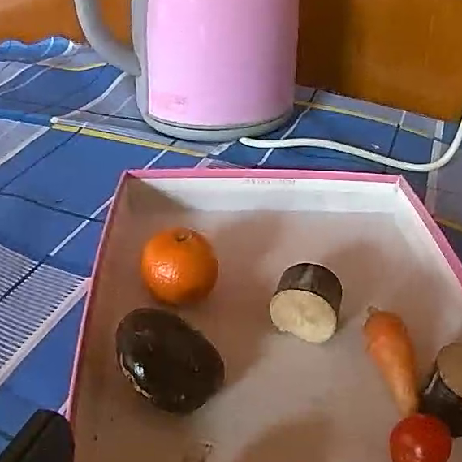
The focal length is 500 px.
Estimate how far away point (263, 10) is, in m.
0.362
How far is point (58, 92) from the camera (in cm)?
49.7
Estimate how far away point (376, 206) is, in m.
0.336
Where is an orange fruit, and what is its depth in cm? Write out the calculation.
Position in the image: (178, 262)
Endpoints: (141, 276), (216, 257)
Size in pixels = √((216 − 141)² + (276 − 257)²) = 77 px
Physical size ≈ 3.8 cm
Distance = focal length × physical size / size in pixels = 500 × 3.8 / 77 = 24.7 cm
